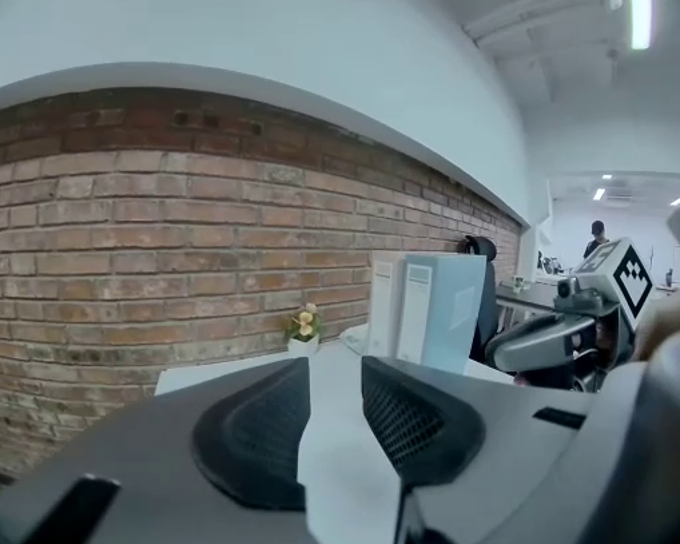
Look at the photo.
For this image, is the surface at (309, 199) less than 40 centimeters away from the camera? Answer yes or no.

No.

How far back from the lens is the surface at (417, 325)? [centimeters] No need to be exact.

About 30 centimeters.

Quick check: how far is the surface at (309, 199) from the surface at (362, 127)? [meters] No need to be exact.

Close to 0.28 meters.

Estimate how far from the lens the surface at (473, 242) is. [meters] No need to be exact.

About 0.97 meters.

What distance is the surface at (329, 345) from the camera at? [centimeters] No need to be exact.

I'd say 64 centimeters.

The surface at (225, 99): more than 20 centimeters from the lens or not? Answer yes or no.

Yes.

